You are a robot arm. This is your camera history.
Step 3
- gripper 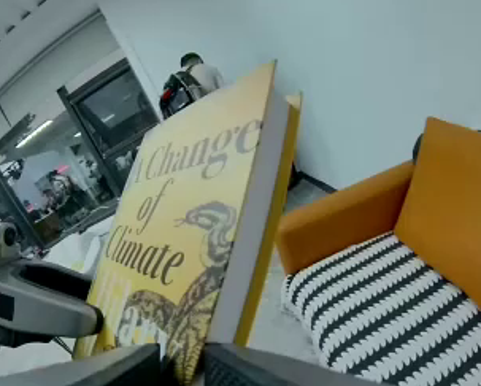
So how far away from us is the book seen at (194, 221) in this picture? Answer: Around 12.1 cm
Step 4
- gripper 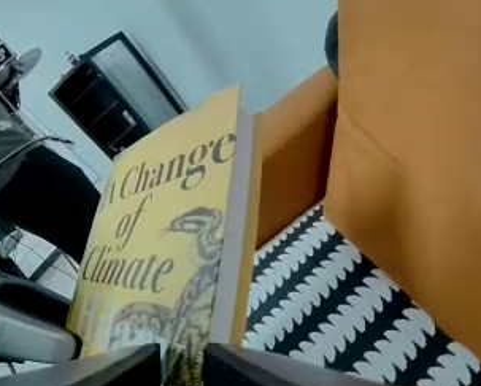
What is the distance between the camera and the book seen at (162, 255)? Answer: Around 11.8 cm
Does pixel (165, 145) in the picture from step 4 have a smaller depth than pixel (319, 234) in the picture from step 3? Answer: Yes
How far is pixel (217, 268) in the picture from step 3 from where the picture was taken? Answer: Around 10.5 cm
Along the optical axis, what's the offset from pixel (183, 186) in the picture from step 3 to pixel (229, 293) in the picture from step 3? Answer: Around -3.1 cm
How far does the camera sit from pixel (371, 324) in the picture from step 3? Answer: Around 51.2 cm
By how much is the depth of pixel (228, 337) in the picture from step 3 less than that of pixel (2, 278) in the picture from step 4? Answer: 4.4 cm
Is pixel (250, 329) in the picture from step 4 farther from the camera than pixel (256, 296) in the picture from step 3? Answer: Yes
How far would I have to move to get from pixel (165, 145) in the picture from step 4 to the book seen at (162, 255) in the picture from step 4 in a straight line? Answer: Around 7.5 cm
